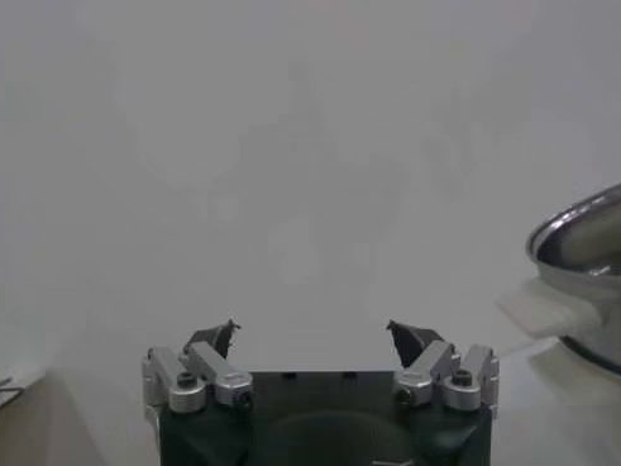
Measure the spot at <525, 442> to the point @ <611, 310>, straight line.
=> It's about 10.7 inches.
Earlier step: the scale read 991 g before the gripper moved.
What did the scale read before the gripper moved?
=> 991 g
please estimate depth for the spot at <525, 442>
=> 18.8 inches.
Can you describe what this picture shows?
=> A two-fingered gripper faces a plain, pale surface, with part of a shiny metal vessel with a whitish handle at the right edge.
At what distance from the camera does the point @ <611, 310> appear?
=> Approximately 11.2 inches.
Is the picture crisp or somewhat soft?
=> Somewhat soft
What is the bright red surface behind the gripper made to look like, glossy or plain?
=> It isn't red; it's plain pale grey.
